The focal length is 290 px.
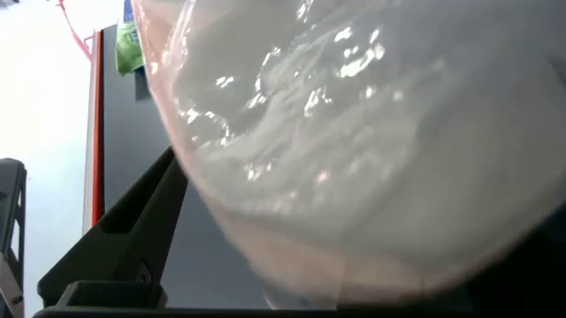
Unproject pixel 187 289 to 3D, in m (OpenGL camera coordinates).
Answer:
(-0.073, -0.097, -0.217)

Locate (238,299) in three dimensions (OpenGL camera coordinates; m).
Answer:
(-0.033, -0.100, -0.207)

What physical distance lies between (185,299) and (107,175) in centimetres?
16.4

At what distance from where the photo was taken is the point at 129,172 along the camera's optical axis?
29.6 cm

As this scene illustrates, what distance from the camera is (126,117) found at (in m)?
0.354

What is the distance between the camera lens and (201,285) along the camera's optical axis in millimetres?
217

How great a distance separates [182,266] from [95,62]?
390 mm

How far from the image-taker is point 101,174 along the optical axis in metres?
0.304

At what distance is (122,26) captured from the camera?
1.293 feet

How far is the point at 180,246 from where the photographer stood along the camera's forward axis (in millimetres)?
239

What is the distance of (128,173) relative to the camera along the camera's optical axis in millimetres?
296

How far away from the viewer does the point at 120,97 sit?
15.10 inches

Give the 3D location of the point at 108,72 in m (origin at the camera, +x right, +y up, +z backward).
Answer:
(-0.262, 0.131, -0.429)

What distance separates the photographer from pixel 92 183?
29.9 centimetres

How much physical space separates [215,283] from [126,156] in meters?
0.179
